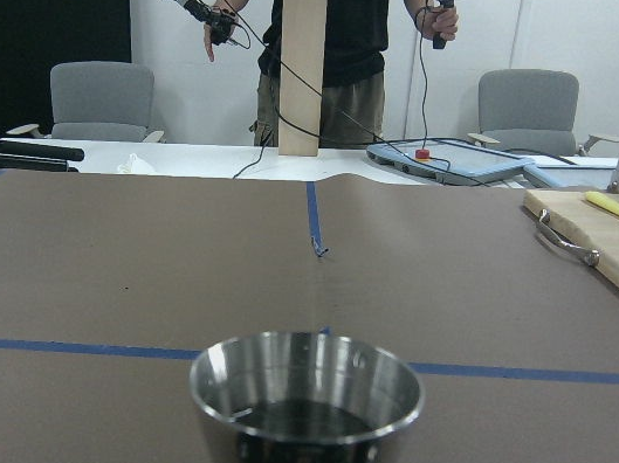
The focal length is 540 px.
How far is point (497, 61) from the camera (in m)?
2.384
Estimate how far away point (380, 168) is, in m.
1.182
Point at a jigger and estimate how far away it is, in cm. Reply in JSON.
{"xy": [305, 410], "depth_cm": 22.2}
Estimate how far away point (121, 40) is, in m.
2.305
